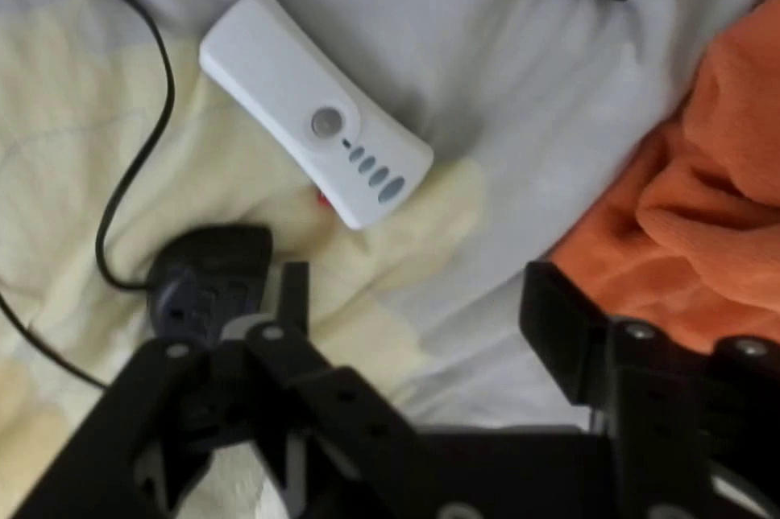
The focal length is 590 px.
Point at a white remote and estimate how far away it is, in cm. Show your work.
Location: (359, 154)
Endpoints: (220, 18), (403, 201)
Span in the image = sqrt((403 - 220)^2 + (201 - 18)^2) = 259 px
Real span: about 12.8 cm
Distance from the camera = focal length * real span / span in the image = 590 * 12.8 / 259 = 29.2 cm
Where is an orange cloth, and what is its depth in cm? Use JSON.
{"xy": [689, 250], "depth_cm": 27.5}
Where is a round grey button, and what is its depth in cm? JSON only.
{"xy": [327, 121], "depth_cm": 28.7}
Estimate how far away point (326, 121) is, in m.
0.287
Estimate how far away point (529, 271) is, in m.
0.162
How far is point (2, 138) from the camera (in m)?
0.306
